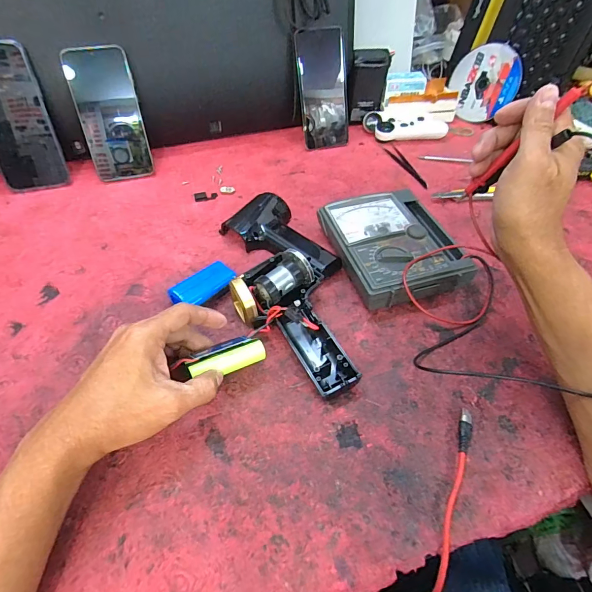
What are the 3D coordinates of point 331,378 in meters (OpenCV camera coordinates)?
(0.032, 0.074, 0.349)

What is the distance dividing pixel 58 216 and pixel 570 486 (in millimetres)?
597

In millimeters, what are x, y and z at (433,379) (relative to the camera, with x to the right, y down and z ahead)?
(123, 75, 349)

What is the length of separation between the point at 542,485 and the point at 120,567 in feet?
0.995

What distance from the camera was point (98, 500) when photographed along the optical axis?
0.276 meters

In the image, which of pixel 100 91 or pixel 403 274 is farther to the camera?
pixel 100 91

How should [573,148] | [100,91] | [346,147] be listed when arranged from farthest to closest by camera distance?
[346,147] → [100,91] → [573,148]

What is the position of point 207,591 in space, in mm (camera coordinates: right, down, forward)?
(-54, 182, 239)

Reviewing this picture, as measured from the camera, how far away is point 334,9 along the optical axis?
1.787ft

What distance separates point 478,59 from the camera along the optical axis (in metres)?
0.635

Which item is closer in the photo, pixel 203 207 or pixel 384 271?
pixel 384 271

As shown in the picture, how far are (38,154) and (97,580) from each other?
494mm

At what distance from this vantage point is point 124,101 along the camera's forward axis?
518mm

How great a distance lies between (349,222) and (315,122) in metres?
0.241

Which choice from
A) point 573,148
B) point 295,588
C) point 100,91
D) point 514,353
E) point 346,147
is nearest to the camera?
point 295,588

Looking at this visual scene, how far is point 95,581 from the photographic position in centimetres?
24.7

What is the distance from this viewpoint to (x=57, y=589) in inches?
9.64

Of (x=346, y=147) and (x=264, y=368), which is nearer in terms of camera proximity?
(x=264, y=368)

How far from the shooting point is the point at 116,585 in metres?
0.244

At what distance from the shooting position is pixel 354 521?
0.276 m

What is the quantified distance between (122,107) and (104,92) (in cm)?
2.6

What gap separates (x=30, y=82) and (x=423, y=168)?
532 mm

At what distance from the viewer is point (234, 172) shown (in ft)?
1.861
